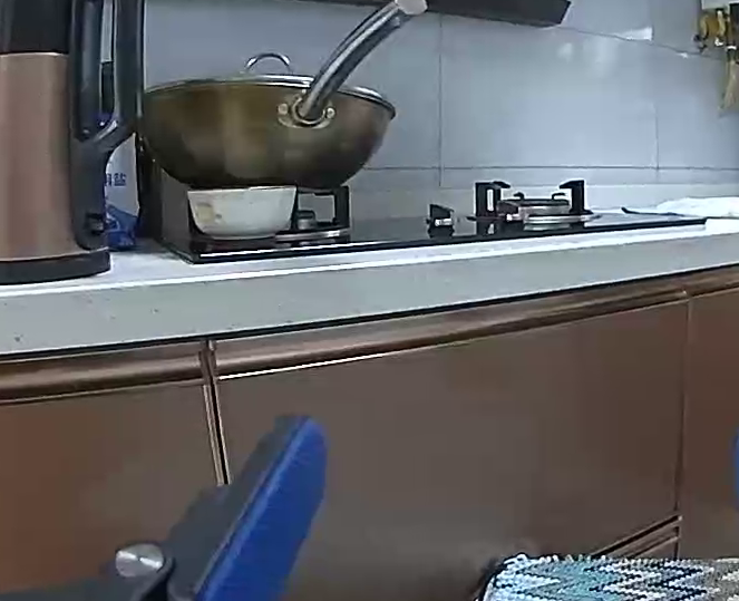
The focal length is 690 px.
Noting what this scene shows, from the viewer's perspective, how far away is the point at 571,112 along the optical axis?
1.355m

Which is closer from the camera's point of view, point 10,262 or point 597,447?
point 10,262

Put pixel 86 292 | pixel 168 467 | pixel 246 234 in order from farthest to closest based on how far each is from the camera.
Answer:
1. pixel 246 234
2. pixel 168 467
3. pixel 86 292

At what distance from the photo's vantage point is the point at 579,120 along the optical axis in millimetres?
1368

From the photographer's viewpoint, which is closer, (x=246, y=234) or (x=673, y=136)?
(x=246, y=234)

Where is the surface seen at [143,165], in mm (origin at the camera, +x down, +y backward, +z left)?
(-168, -862, 306)

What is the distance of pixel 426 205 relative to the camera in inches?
49.18

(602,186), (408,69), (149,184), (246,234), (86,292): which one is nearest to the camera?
(86,292)

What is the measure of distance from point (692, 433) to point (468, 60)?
2.638 feet

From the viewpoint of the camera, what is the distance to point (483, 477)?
67.4 centimetres

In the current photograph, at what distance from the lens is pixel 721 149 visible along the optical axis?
157.3cm

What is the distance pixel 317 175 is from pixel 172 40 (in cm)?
43.3

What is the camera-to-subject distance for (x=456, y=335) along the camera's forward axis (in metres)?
0.637

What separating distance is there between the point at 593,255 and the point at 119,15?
51.5 centimetres

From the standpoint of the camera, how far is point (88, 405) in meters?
0.501

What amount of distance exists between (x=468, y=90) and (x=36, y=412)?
3.319 ft

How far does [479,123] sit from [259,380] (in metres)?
0.872

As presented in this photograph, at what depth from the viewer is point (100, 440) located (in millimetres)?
509

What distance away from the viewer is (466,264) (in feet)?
2.040

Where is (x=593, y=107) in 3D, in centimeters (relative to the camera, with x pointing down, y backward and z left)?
(-41.8, -138.0, -47.7)

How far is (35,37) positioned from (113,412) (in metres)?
0.306

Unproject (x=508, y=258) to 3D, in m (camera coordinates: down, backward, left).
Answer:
(-0.040, -0.641, -0.132)

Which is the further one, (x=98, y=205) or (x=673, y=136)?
(x=673, y=136)
